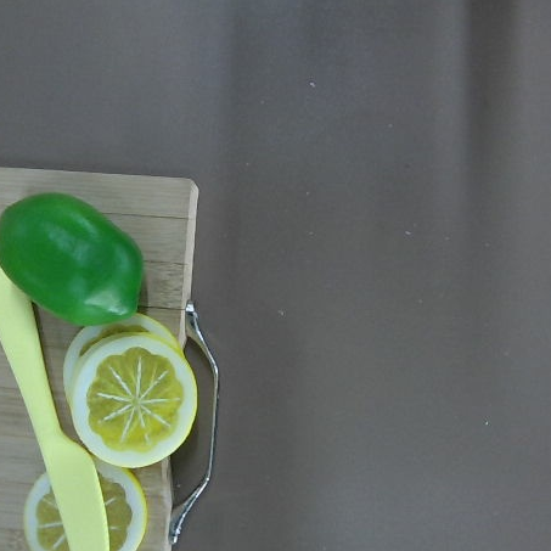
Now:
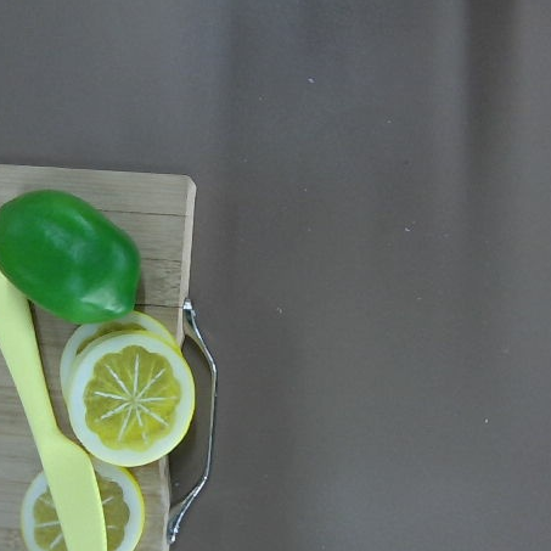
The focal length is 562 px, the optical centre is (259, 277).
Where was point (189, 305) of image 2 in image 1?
[191, 308]
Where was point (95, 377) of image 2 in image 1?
[98, 379]
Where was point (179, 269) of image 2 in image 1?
[181, 271]
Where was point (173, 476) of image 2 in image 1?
[175, 477]
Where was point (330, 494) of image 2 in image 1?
[331, 495]
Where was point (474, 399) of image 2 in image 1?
[475, 401]
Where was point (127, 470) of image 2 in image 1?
[129, 471]
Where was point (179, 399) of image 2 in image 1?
[181, 401]
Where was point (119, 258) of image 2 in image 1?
[123, 260]
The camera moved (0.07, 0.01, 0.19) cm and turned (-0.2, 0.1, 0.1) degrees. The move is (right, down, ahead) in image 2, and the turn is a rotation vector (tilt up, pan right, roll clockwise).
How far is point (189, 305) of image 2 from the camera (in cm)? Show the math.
Match in image 1: (191, 308)
Lens distortion: small
Corrected for the turn = (191, 308) rotated by (0.2, -0.1, -0.1) degrees = (190, 306)
Shift in x = 190 - 189 = 1 px, too small to triangulate
Estimated depth ≈ 27.8 cm
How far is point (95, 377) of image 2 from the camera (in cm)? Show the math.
Match in image 1: (98, 379)
Lens distortion: small
Corrected for the turn = (98, 379) rotated by (0.2, -0.1, -0.1) degrees = (97, 377)
Shift in x = 97 - 95 = 2 px, too small to triangulate
Estimated depth ≈ 25.7 cm
